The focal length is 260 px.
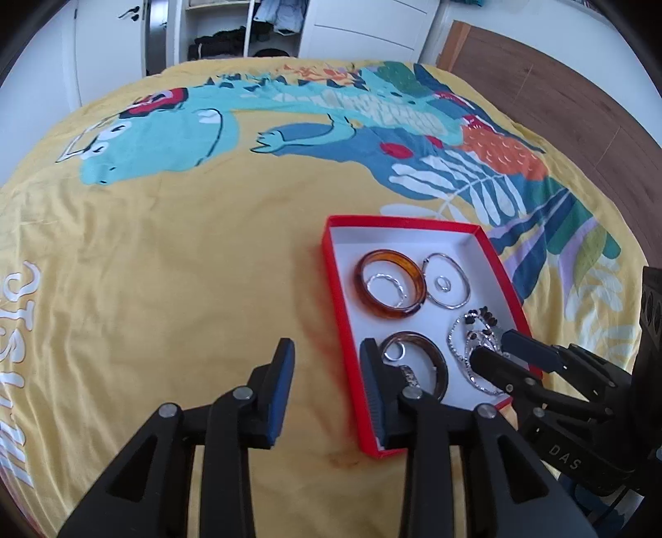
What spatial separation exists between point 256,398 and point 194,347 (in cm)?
13.3

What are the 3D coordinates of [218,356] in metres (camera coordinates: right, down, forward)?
(-0.086, 0.061, 0.180)

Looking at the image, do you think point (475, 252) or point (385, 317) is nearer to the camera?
point (385, 317)

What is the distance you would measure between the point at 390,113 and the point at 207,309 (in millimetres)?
578

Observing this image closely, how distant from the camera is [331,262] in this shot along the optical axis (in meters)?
0.216

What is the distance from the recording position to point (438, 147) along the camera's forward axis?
44.7cm

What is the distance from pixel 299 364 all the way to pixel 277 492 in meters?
0.104

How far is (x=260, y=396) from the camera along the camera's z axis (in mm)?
78

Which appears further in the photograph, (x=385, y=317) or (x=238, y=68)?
(x=238, y=68)

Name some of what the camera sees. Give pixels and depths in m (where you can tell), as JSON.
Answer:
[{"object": "yellow bed cover", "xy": [165, 257], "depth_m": 0.214}, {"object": "brown wooden floor", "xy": [558, 95]}]

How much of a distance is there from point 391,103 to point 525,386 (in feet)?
2.364

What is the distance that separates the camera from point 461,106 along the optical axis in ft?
1.888

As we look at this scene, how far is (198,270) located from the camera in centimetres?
21.6

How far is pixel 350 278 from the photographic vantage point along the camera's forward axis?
241 millimetres

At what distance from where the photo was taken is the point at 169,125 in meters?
0.346

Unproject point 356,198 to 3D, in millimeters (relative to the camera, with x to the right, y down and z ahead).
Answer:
(35, -98, 299)

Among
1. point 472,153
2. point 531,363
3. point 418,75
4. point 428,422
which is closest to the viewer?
point 428,422

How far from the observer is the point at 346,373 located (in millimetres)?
191
